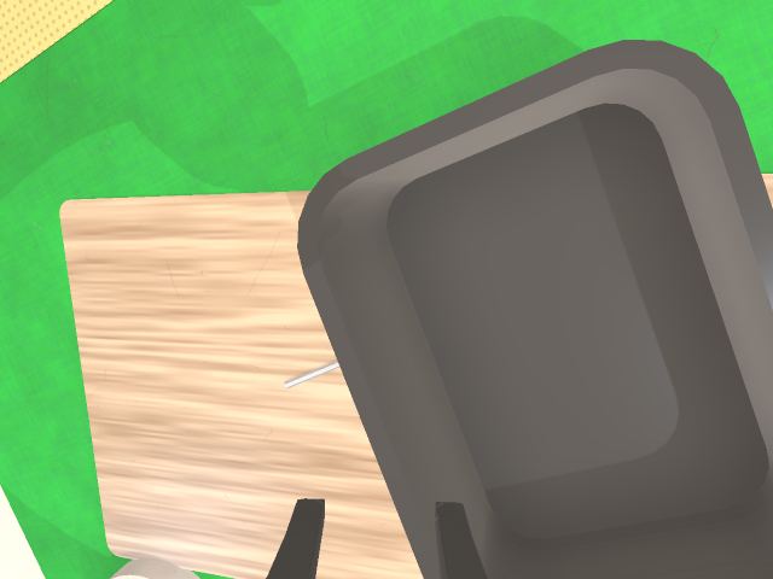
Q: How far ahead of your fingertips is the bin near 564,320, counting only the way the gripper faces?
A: Approx. 0.170 m.
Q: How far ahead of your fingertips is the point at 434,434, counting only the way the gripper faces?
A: Approx. 0.144 m.
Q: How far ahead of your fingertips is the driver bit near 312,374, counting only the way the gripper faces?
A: Approx. 0.203 m.
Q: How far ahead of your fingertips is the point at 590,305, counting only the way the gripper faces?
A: Approx. 0.167 m.
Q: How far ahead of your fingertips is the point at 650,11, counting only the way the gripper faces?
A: Approx. 0.176 m.
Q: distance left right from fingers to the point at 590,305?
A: 0.093 m to the right, roughly.
